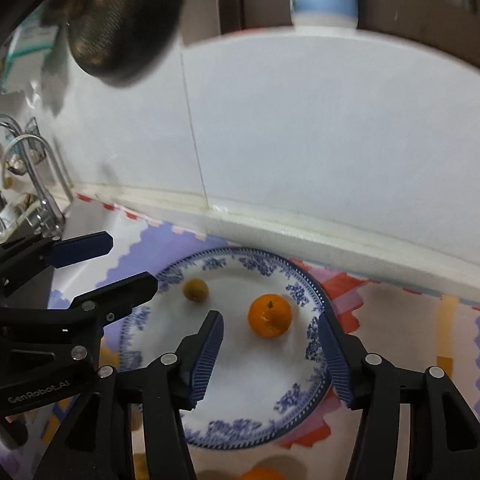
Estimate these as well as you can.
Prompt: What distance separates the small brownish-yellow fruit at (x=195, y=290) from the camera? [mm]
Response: About 224 mm from the camera.

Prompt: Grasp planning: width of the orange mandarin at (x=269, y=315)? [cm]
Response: I'd put it at 4.1 cm.

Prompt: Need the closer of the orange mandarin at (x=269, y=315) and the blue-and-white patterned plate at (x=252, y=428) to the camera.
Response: The blue-and-white patterned plate is closer.

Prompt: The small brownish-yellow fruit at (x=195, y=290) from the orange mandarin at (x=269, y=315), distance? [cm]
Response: That's roughly 8.5 cm.

